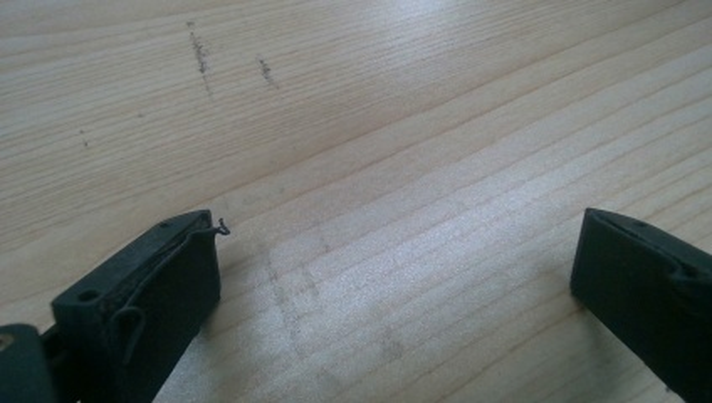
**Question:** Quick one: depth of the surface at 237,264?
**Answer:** 102 mm.

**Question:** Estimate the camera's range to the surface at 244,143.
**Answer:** 119 mm.

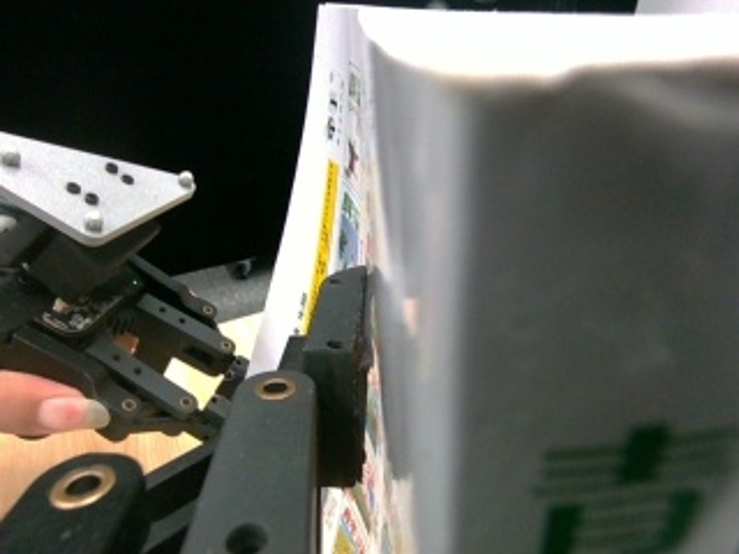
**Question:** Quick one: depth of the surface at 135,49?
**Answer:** 1062 mm.

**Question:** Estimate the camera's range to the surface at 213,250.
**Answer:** 1440 mm.

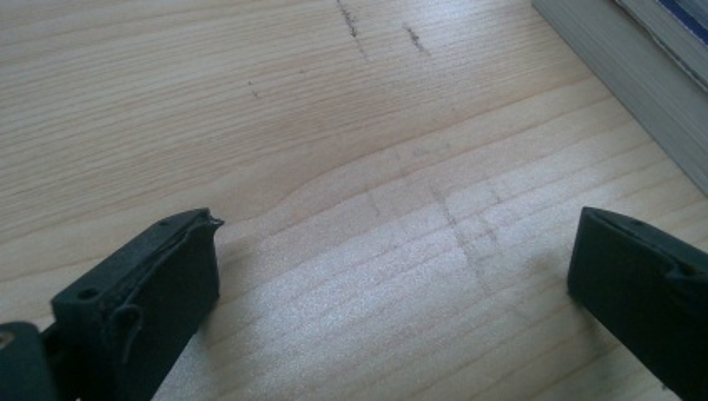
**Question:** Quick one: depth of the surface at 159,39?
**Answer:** 141 mm.

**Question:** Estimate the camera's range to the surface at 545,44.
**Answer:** 138 mm.

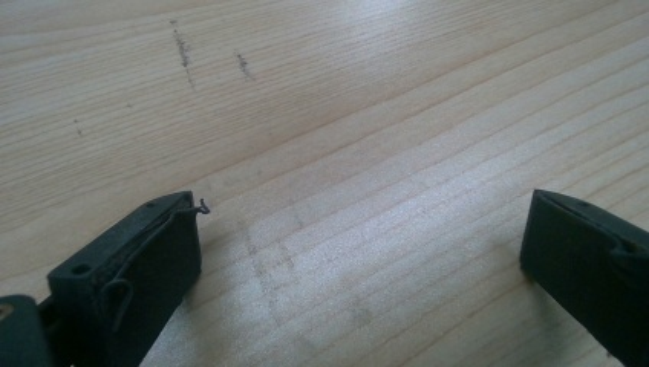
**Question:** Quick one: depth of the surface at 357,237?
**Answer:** 102 mm.

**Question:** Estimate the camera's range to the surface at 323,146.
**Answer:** 116 mm.

